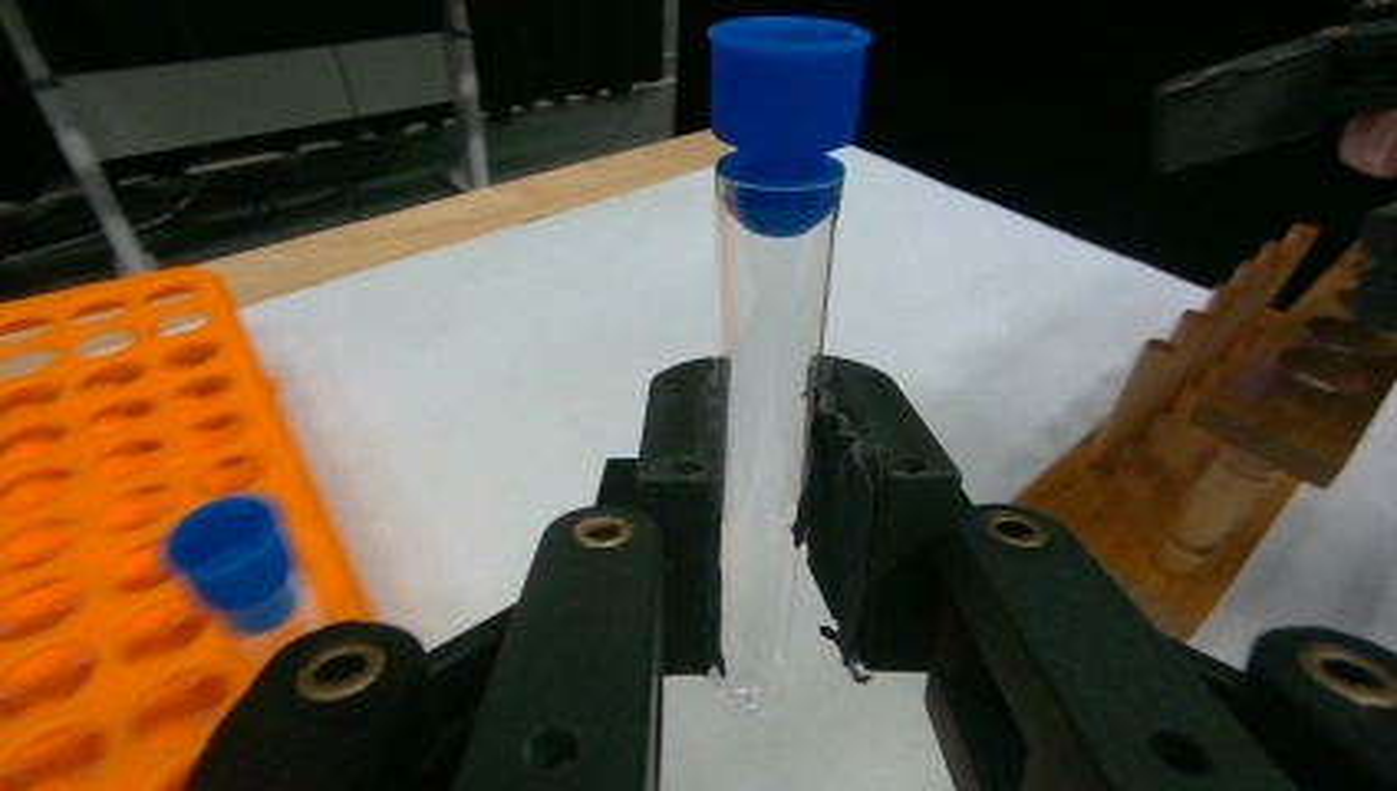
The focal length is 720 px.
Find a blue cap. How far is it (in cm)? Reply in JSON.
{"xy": [225, 545], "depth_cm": 11.0}
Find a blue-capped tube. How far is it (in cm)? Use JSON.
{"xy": [789, 57], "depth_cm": 5.7}
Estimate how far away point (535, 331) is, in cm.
34.9
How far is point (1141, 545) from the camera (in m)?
0.248
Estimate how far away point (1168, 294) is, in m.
0.419
